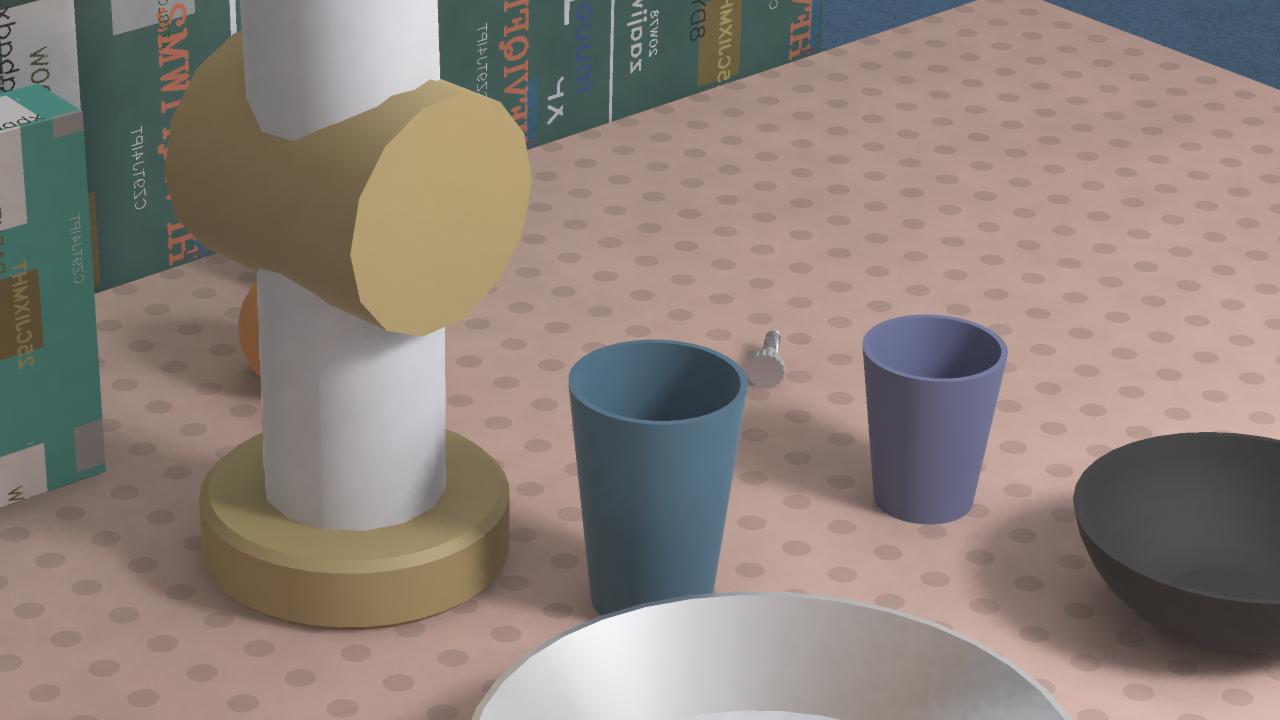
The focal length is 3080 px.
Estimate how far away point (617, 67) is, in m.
2.071
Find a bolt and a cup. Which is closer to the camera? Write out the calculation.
Bolt: pixel (767, 363), depth: about 152.2 cm
Cup: pixel (930, 412), depth: about 138.0 cm
Depths: 138.0 < 152.2
Answer: cup
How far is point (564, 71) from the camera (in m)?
2.038
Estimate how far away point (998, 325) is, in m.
1.596
